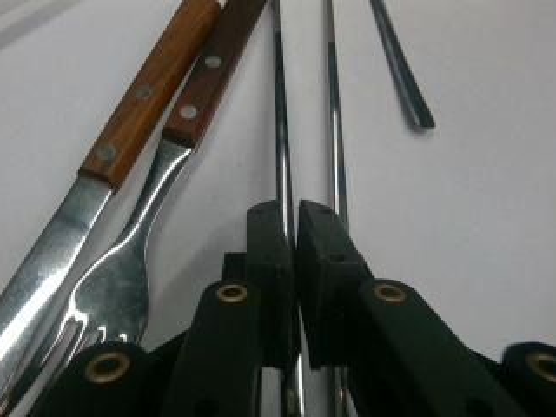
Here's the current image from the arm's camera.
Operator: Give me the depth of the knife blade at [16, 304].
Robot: 102 mm.
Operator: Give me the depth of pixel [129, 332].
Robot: 107 mm.
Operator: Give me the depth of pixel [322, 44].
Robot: 172 mm.
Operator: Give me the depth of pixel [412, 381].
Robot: 51 mm.
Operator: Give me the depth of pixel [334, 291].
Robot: 77 mm.
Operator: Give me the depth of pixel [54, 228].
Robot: 113 mm.
